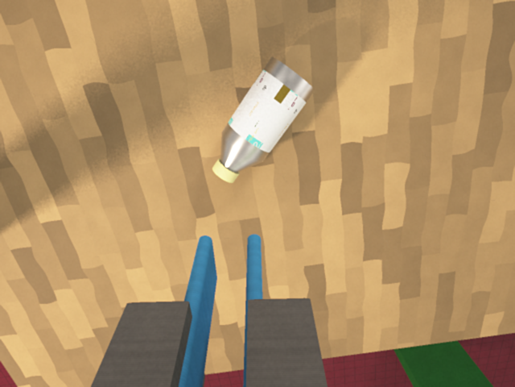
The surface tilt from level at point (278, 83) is 20°.
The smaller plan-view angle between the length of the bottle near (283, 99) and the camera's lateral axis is 55°.
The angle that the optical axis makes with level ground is 67°.
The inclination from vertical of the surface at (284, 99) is 82°.
